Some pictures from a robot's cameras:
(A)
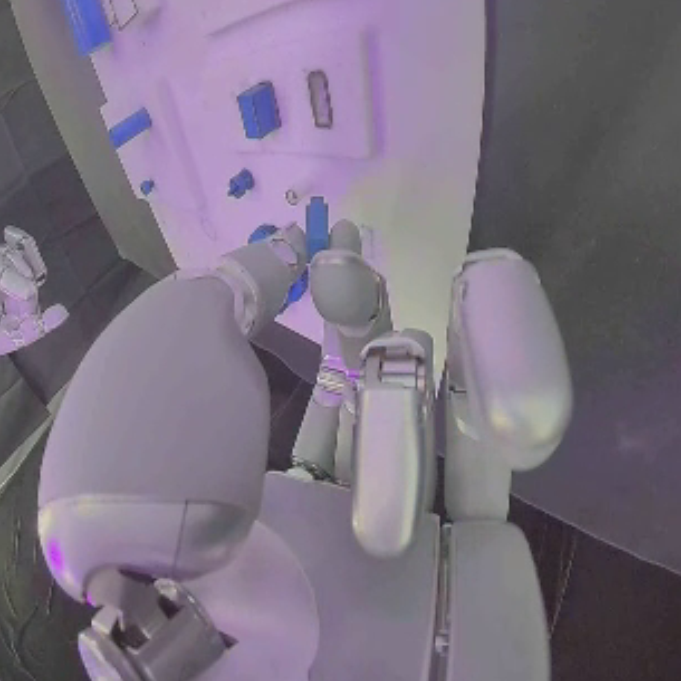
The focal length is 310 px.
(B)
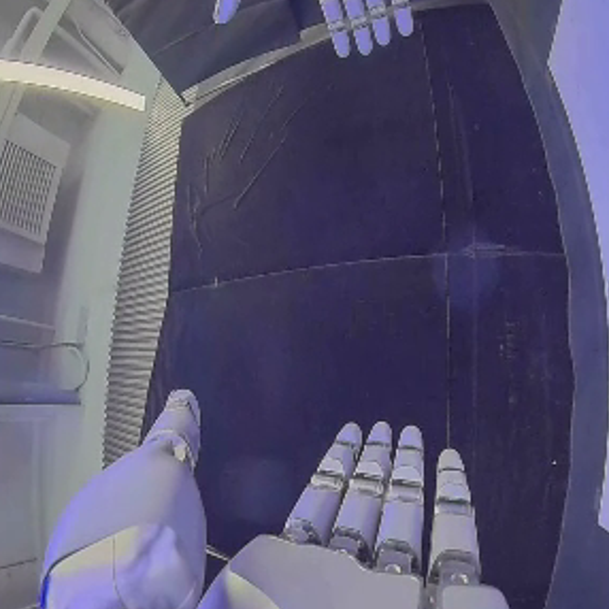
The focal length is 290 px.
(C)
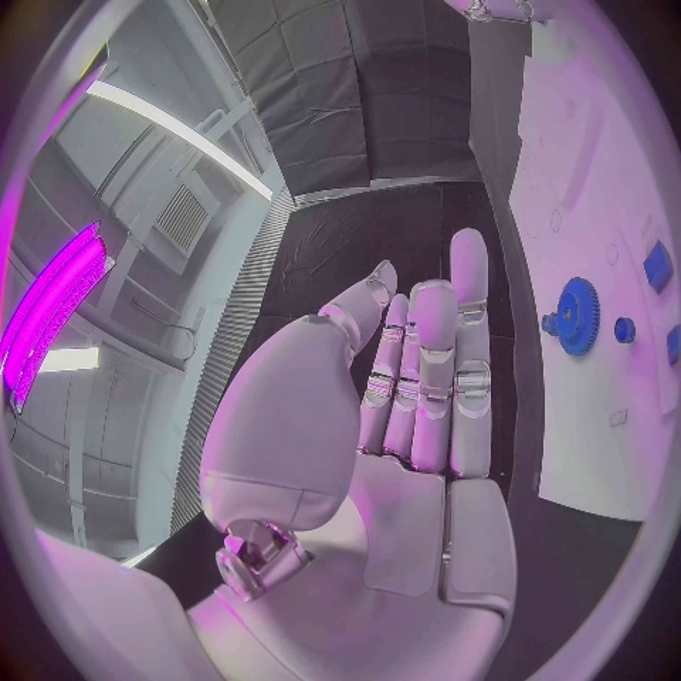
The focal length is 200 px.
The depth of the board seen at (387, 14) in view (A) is 10 cm.
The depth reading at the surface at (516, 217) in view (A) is 14 cm.
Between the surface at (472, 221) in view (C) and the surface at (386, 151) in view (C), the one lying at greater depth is the surface at (386, 151) in view (C).
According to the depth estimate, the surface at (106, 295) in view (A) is 111 cm from the camera.
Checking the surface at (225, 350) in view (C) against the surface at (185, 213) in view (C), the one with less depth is the surface at (225, 350) in view (C).
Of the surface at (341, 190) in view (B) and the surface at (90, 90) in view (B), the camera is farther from the surface at (90, 90) in view (B).
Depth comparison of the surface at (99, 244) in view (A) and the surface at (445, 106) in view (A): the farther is the surface at (99, 244) in view (A).
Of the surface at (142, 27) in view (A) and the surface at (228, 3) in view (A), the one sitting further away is the surface at (142, 27) in view (A).
